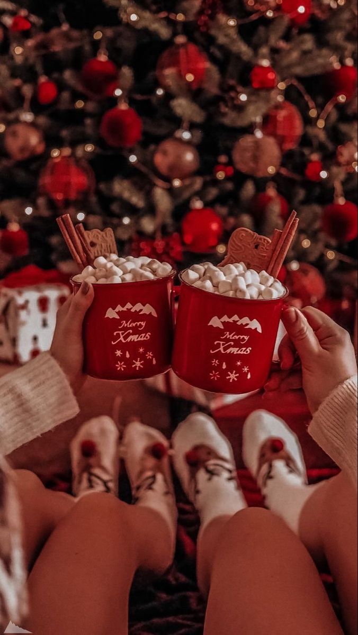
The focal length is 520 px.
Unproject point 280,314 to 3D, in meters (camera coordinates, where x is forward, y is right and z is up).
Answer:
(0.62, 0.12, 0.00)

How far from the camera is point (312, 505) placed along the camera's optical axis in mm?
853

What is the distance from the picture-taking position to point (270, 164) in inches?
65.0

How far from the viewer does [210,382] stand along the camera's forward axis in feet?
2.08

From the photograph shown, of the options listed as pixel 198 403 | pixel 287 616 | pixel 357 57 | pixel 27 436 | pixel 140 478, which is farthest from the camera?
pixel 357 57

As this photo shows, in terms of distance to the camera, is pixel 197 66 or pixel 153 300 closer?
pixel 153 300

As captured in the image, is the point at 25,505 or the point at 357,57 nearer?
the point at 25,505

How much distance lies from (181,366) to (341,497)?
10.8 inches

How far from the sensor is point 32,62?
176 cm

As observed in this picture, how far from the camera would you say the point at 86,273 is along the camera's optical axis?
627 millimetres

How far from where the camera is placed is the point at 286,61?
5.56 feet

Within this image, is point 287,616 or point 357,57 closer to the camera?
point 287,616

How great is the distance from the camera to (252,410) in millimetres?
1458

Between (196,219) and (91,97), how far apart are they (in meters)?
0.58

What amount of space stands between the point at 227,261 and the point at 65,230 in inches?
8.2

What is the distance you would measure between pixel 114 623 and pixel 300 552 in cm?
24

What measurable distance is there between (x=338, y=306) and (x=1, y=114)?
1.36m

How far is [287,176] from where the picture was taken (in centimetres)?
192

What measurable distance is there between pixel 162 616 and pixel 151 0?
69.2 inches

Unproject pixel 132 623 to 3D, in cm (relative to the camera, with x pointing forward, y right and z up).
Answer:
(71, -6, -42)

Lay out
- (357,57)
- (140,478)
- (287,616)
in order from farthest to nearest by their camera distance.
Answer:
(357,57)
(140,478)
(287,616)

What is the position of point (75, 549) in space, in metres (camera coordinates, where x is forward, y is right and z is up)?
(0.65, -0.13, -0.29)

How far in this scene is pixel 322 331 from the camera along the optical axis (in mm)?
657
